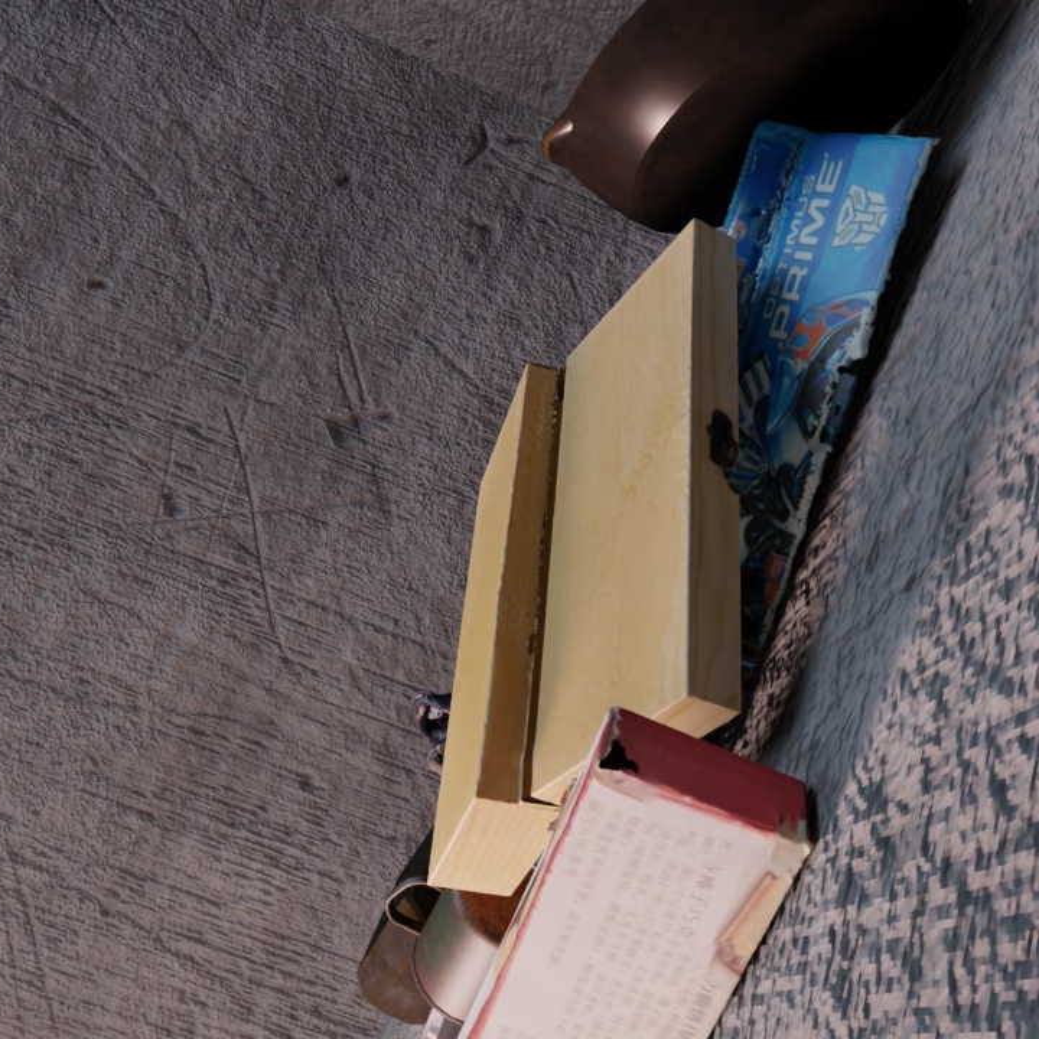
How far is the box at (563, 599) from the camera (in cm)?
63.7
